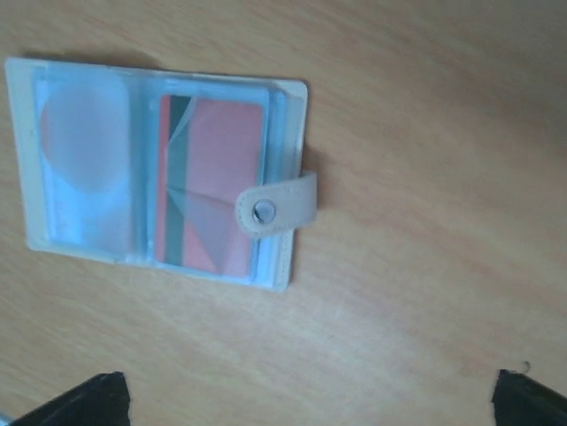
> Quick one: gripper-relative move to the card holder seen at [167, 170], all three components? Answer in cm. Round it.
7 left / 2 up / 13 forward
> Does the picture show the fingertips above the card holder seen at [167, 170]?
no
